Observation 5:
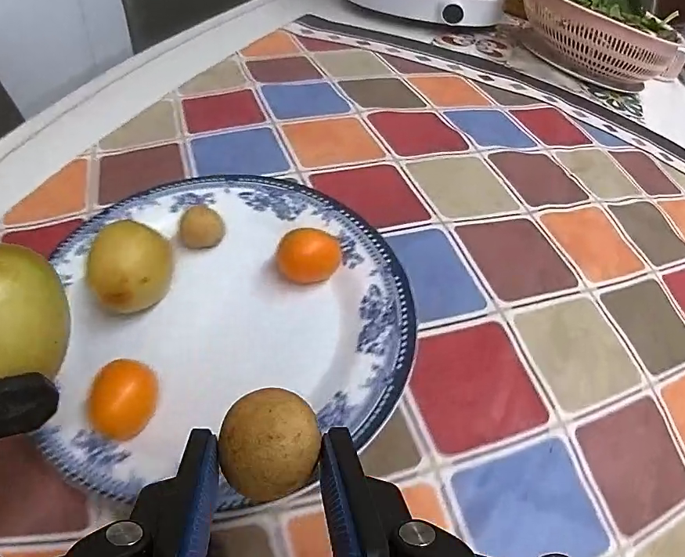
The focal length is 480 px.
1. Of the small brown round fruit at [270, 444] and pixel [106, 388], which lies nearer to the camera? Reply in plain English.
It's the small brown round fruit at [270, 444].
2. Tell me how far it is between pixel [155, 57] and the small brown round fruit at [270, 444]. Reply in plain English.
I get 0.528 m.
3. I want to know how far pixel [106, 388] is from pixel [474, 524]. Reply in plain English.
Straight line: 0.173 m.
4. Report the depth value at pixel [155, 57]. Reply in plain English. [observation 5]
Looks like 0.493 m.
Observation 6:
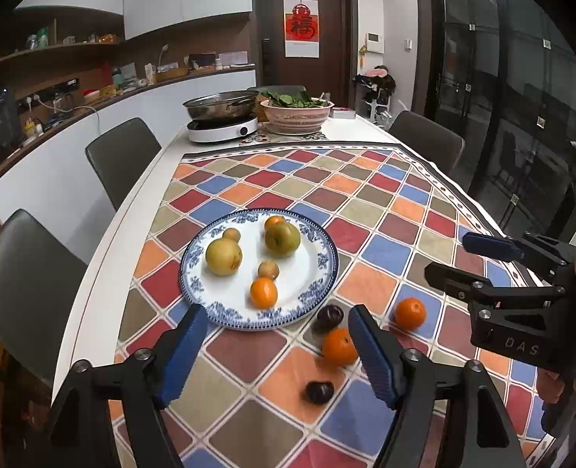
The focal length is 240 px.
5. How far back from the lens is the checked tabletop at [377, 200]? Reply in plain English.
Somewhere near 0.447 m.
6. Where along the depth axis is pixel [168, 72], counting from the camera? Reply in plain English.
Somewhere near 1.414 m.
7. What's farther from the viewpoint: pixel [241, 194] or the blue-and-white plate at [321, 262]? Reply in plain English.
Pixel [241, 194] sits farther back.
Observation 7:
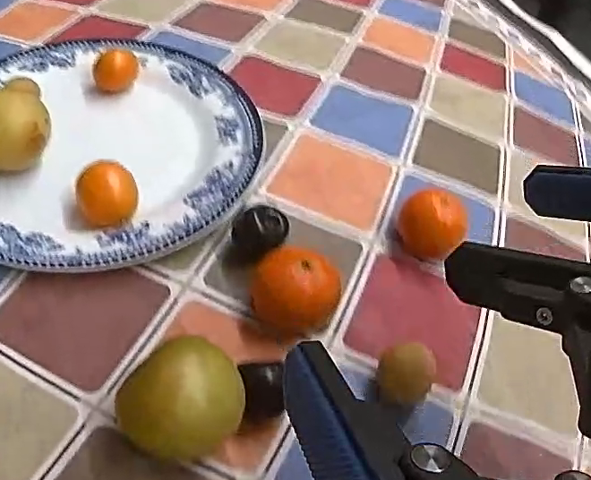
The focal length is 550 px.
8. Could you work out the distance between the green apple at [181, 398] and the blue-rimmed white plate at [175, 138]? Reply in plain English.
Estimated: 0.196 m.
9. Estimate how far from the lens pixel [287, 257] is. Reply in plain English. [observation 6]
Maybe 0.329 m.
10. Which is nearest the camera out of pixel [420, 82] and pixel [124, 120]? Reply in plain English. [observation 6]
It's pixel [124, 120].
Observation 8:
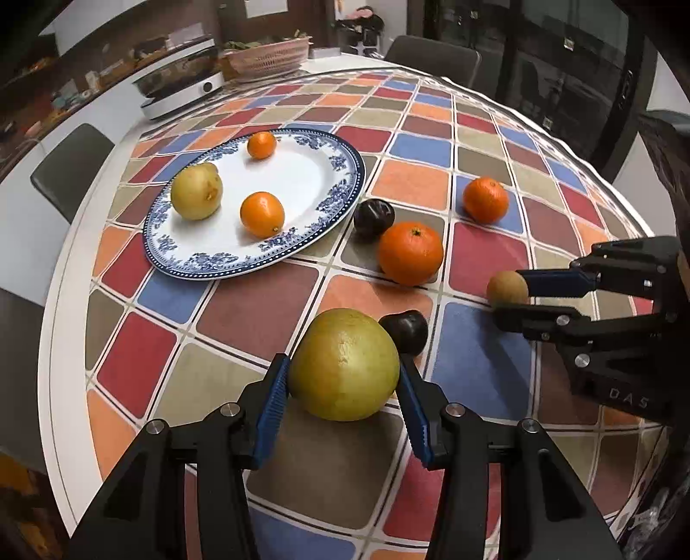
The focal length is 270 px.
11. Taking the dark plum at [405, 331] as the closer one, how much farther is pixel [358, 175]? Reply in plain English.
It's 0.080 m farther away.
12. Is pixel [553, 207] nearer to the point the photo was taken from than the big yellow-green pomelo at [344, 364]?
no
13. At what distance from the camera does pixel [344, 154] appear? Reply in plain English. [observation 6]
The camera is 0.628 m from pixel [344, 154].
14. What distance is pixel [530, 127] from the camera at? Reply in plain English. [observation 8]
0.343 m or so.
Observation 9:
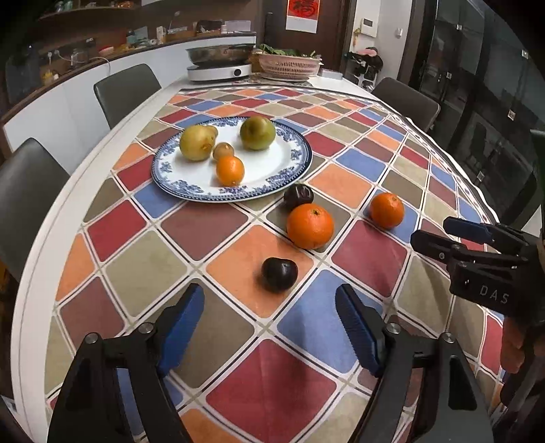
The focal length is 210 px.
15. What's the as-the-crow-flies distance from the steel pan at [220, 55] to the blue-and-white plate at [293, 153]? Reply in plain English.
Roughly 0.578 m in a straight line.
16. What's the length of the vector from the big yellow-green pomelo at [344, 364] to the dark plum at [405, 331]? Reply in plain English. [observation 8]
Around 0.049 m, point to point.
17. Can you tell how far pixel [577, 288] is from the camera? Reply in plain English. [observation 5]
The depth is 0.290 m.
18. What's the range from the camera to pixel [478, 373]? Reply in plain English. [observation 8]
The camera is 0.134 m from pixel [478, 373].
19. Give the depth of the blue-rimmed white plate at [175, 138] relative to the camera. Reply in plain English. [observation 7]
About 0.333 m.
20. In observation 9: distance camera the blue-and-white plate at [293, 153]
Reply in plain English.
0.264 m from the camera.
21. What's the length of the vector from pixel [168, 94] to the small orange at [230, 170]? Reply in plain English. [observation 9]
They're about 0.572 m apart.
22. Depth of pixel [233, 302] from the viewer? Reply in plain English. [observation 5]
Pixel [233, 302] sits about 0.255 m away.
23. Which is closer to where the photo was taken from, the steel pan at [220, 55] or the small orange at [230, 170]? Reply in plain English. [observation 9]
The small orange is closest.
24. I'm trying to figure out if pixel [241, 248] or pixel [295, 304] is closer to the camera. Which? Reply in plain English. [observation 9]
Pixel [295, 304] is the nearer one.
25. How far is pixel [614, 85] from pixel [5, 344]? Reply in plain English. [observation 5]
Roughly 0.662 m.
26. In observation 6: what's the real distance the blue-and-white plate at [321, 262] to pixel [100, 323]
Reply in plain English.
Estimated: 0.327 m.
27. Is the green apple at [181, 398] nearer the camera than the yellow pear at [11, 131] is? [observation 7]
yes
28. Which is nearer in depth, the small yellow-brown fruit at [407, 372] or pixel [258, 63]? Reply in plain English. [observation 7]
The small yellow-brown fruit at [407, 372] is closer to the camera.
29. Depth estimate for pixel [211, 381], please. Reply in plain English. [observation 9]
0.113 m or so.
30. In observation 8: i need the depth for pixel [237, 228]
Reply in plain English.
Close to 0.196 m.
